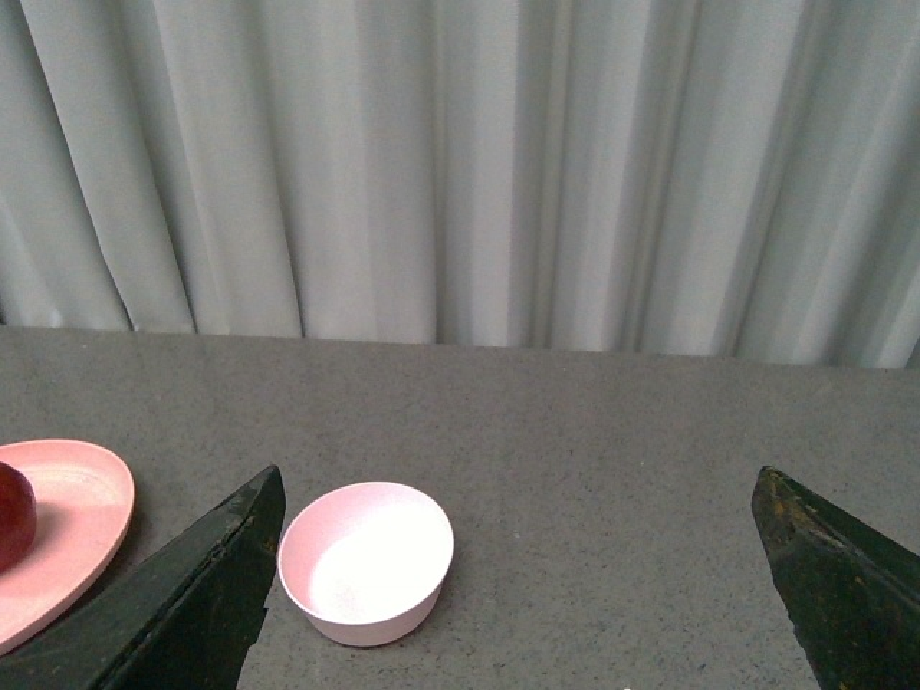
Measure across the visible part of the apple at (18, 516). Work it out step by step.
True span ≈ 6.8 cm
Opposite edges: (18, 472), (18, 562)
Span in pixels = 562 - 472 = 90 px
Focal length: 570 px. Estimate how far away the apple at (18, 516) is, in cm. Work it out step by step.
Distance = focal length · true span / span in pixels = 570 · 6.8 / 90 = 43.1 cm
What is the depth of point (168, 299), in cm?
73.3
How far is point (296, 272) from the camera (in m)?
0.71
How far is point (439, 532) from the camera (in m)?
0.42
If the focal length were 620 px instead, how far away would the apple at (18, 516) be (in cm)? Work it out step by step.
Distance = focal length · true span / span in pixels = 620 · 6.8 / 90 = 46.8 cm
